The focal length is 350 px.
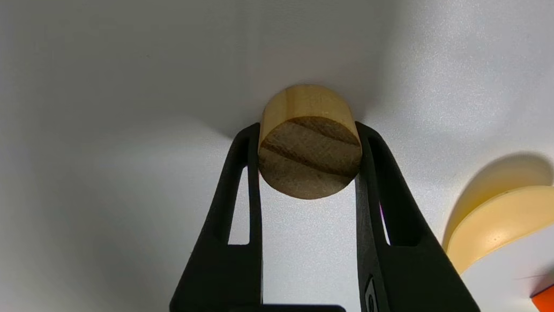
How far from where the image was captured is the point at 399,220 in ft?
0.283

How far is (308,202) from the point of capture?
0.144 meters

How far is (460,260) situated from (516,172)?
5.2cm

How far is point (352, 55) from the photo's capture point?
105mm

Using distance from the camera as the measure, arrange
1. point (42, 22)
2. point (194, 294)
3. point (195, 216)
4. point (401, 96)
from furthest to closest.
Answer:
point (195, 216)
point (401, 96)
point (42, 22)
point (194, 294)

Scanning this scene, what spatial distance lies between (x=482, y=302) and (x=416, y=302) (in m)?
0.183

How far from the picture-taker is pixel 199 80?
10.7cm

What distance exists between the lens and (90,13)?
9.2 cm

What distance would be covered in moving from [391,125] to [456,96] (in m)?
0.023

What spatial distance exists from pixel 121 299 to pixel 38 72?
12.8 cm

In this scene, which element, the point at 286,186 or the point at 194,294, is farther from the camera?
the point at 286,186

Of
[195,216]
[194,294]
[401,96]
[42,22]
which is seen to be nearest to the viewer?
[194,294]

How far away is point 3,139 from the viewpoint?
11.5cm

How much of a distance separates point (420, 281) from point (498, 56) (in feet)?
0.265

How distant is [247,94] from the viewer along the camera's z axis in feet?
0.364

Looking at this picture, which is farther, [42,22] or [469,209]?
[469,209]

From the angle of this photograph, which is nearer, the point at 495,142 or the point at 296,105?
the point at 296,105

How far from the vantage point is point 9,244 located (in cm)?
14.7

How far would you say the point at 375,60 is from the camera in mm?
107

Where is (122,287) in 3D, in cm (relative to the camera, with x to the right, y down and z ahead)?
(-7.8, 6.6, 17.4)

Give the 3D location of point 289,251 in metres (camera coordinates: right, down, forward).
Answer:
(0.006, 0.045, 0.164)

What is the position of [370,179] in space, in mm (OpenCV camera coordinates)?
(24, 6, 90)
